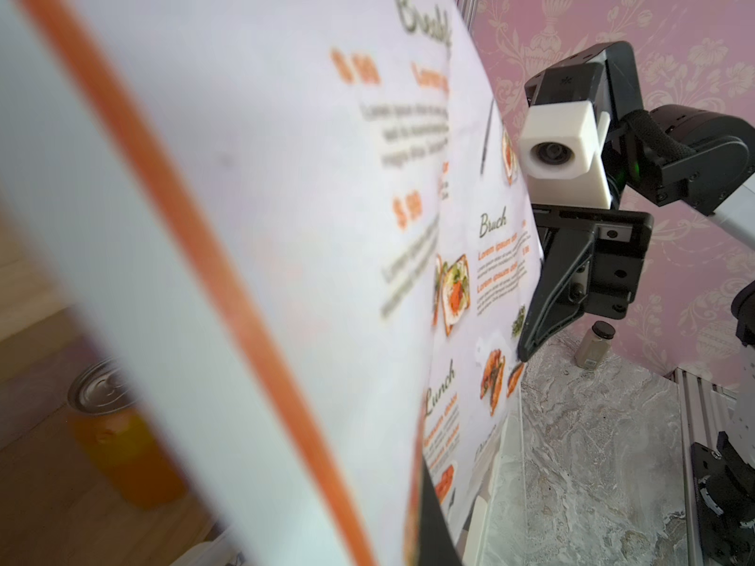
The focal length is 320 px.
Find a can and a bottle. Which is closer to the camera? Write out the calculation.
Can: at (113, 433), depth ≈ 20.2 cm
Bottle: at (598, 337), depth ≈ 69.3 cm
Compare the depths: 20.2 < 69.3
Closer to the camera: can
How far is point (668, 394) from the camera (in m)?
0.708
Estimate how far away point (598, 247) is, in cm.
21.0
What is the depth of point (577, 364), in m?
0.748
